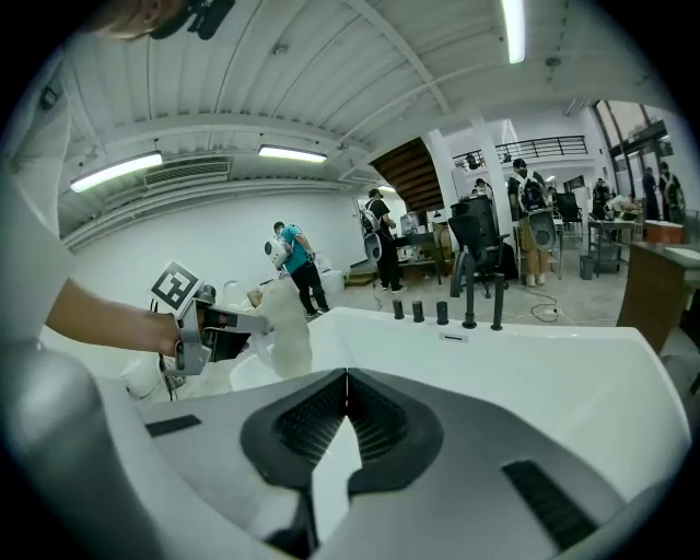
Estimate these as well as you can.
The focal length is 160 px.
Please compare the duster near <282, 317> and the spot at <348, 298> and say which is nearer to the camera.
the duster near <282, 317>
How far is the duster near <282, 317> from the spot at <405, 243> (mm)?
2630 millimetres
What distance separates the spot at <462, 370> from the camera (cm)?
50.9 centimetres
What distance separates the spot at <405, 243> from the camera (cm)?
256.4 centimetres
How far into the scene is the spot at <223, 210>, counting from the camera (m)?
2.321 metres
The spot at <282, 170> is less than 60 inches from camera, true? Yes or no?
no
